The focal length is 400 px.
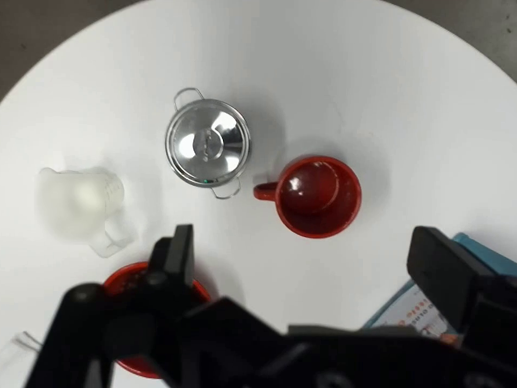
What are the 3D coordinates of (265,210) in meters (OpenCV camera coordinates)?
(0.008, 0.021, 0.520)

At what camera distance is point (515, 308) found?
107 mm

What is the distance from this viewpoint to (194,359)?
0.094 m

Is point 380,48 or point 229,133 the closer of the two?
point 229,133

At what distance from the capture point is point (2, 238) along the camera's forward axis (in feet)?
1.775

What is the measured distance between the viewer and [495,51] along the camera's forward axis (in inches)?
45.68

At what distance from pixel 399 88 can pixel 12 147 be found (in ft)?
1.662

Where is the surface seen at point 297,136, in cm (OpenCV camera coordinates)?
(4.8, -7.2, 49.9)

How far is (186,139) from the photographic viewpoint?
0.439m

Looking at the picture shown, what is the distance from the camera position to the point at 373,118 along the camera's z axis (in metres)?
0.492

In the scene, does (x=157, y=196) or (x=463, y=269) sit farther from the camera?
(x=157, y=196)

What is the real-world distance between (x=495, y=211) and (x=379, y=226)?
0.138 m

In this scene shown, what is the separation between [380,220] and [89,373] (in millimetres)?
480

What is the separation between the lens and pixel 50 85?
0.497 metres

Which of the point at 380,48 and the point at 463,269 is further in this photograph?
the point at 380,48

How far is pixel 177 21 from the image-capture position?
0.475m

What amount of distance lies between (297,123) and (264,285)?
0.724 ft

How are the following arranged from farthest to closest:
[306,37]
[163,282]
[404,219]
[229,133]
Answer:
[404,219] → [306,37] → [229,133] → [163,282]

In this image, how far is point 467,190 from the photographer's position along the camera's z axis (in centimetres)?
50.7

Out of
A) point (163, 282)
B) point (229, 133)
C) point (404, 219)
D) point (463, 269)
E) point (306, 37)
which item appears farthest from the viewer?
point (404, 219)

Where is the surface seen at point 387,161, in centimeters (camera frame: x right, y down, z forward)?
(15.7, -4.0, 50.2)

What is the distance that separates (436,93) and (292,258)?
0.873ft

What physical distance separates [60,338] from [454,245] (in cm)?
13.0
